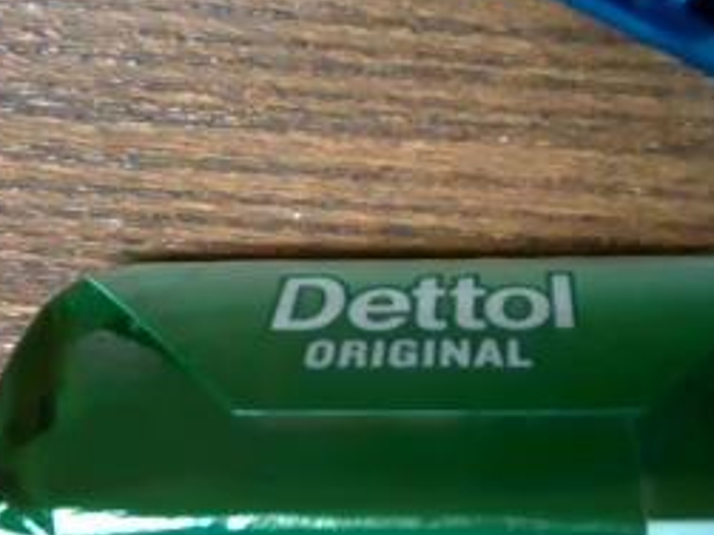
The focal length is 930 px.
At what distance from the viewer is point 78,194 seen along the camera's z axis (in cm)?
7.3

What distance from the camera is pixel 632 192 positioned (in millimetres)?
67

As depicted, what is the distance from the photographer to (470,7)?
0.06 meters

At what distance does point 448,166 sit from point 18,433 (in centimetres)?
3.4

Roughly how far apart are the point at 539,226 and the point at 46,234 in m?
0.04

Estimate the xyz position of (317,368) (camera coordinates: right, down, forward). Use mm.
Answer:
(-2, 6, 58)

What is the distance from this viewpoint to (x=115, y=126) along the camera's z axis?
0.07 metres

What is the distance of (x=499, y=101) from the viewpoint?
65 millimetres

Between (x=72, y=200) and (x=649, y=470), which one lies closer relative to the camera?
(x=649, y=470)

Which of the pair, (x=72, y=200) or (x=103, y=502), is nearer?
(x=103, y=502)

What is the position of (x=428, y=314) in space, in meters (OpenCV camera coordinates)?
(0.005, 0.003, 0.062)

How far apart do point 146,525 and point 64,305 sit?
0.02 m

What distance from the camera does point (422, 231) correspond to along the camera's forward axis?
0.07m

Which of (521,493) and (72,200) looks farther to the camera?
(72,200)

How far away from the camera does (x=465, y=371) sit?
57 mm

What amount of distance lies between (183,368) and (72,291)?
0.01m

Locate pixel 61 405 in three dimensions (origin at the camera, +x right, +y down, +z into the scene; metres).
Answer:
(-0.018, 0.008, 0.057)

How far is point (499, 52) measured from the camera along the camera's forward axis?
2.47 inches

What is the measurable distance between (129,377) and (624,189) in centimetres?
3.7

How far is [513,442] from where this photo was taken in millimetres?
52

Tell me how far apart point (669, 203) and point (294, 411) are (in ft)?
0.11
